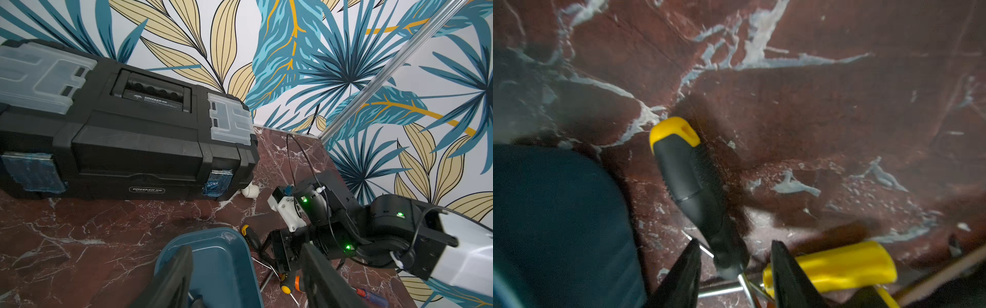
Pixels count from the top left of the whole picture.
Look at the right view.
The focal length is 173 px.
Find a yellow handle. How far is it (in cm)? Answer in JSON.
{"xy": [832, 266], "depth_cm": 9.1}
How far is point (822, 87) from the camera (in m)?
0.08
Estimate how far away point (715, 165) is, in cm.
10.4
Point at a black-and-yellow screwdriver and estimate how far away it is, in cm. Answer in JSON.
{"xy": [690, 181], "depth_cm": 8.5}
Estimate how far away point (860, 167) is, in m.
0.09
